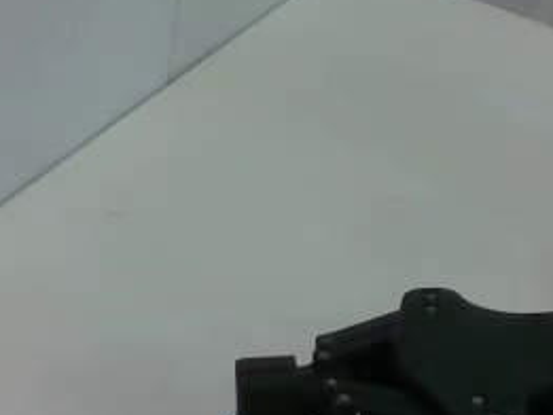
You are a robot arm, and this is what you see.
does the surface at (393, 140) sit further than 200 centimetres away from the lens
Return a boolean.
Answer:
false
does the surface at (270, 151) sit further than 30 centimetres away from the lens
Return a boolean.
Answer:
true
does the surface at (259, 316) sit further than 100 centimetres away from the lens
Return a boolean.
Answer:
false
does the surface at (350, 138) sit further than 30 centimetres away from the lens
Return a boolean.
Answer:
true
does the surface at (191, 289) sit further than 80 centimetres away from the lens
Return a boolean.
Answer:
false
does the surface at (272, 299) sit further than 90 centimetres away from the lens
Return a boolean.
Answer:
false
